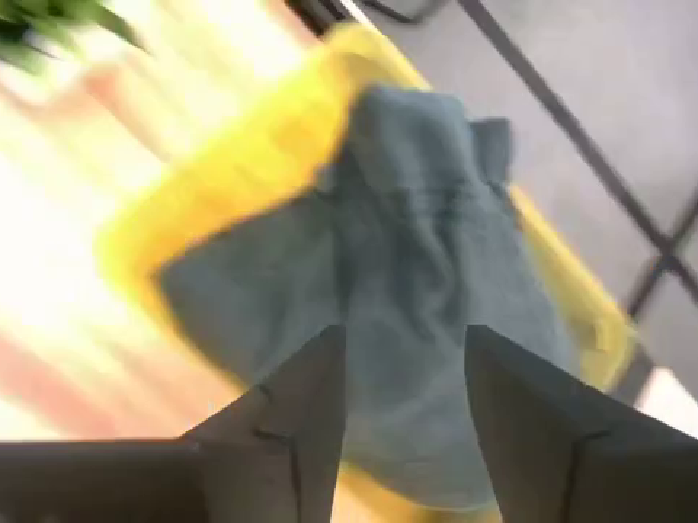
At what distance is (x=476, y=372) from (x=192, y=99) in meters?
0.253

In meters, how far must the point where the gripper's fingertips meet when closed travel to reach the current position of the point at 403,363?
0.095

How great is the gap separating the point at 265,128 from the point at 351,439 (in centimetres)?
18.7

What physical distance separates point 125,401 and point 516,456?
23.1 cm

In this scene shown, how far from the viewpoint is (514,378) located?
0.078m

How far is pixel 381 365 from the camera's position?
0.201 m

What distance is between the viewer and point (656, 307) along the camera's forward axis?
156.4cm

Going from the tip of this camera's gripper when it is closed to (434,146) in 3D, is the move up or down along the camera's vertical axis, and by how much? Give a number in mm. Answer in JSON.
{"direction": "up", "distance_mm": 67}

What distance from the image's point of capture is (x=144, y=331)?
10.22 inches

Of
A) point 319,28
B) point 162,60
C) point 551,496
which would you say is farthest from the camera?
point 319,28

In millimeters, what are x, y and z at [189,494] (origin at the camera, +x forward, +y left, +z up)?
(36, 12, -18)

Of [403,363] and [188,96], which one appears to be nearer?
[403,363]

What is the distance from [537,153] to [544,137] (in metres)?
0.066

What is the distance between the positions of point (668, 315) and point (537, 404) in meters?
1.860

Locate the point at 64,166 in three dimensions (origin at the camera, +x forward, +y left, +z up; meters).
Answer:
(0.258, 0.152, 0.051)

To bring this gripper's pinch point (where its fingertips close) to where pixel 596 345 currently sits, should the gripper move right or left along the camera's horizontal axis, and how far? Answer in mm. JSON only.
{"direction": "right", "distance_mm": 144}

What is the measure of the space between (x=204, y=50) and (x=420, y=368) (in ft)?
0.754

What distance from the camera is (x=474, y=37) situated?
1.453m

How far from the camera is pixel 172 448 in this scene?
3.5 centimetres

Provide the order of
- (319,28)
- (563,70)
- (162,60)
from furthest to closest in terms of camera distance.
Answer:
(563,70)
(319,28)
(162,60)

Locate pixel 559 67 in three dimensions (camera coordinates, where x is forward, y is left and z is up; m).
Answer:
(1.556, -0.709, 0.654)

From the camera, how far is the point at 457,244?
0.198 metres

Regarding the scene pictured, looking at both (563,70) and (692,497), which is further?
(563,70)

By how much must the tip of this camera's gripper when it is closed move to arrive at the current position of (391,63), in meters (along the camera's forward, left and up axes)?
(0.144, -0.008, 0.126)

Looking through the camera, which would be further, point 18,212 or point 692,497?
point 18,212

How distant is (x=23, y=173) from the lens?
252 mm

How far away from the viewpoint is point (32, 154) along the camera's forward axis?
254 mm
